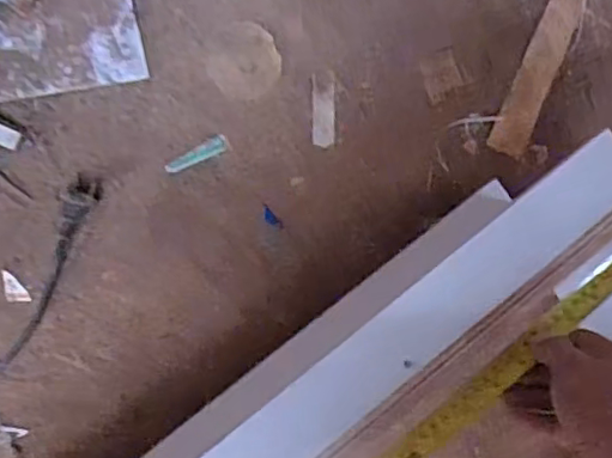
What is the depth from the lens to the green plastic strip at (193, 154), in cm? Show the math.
Opposite edges: (167, 173), (226, 138)
Real size across the view ≈ 7.5 cm
Size in pixels = √((226 − 167)² + (173 − 138)²) = 69 px
Focal length ≈ 720 px
Depth = focal length × real size / size in pixels = 720 × 7.5 / 69 = 78.3 cm
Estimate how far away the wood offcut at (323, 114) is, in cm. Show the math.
Opposite edges: (324, 70), (323, 148)
Real size across the view ≈ 9.0 cm
Size in pixels = √((324 − 323)² + (148 − 70)²) = 78 px
Depth = focal length × real size / size in pixels = 720 × 9.0 / 78 = 83.1 cm
